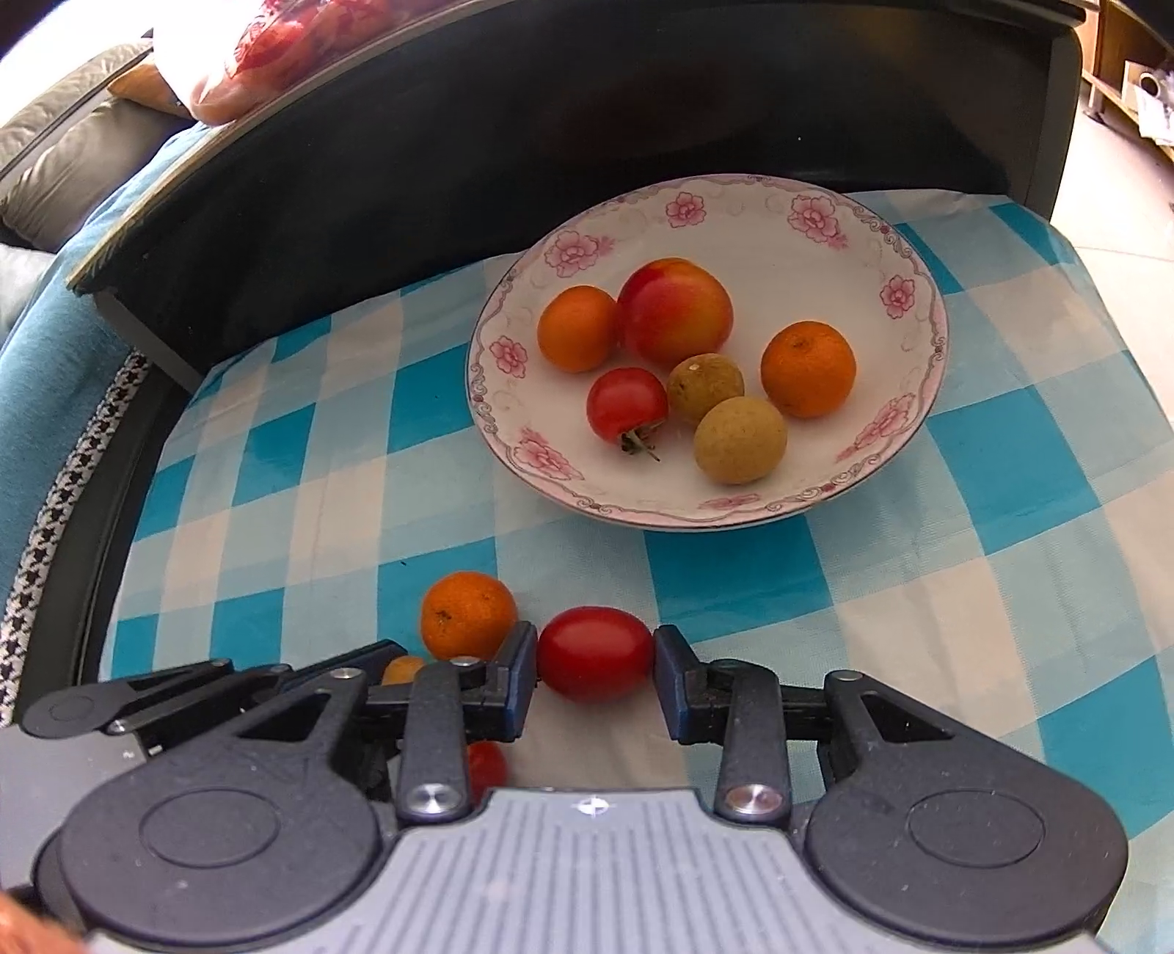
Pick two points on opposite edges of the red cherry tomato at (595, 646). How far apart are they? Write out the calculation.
Real span ≈ 2.5 cm
Opposite edges: (595, 606), (595, 702)
Apparent span = 702 - 606 = 96 px
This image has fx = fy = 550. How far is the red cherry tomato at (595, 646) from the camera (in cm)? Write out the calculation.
Depth = focal length × real span / apparent span = 550 × 2.5 / 96 = 14.3 cm
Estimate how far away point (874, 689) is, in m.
0.082
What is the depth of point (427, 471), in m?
0.233
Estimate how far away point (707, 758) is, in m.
0.150
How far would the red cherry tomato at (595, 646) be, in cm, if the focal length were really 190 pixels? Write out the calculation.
Depth = focal length × real span / apparent span = 190 × 2.5 / 96 = 4.9 cm
